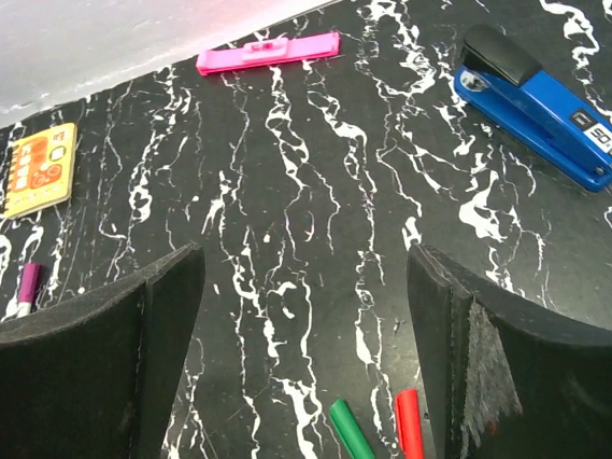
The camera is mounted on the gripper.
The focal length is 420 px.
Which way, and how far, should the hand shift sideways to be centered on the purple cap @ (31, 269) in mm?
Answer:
left by 279
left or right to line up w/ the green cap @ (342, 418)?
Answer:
right
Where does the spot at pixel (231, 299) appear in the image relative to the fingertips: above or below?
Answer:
below
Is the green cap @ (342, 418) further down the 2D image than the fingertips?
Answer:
yes
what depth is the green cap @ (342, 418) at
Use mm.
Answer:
278
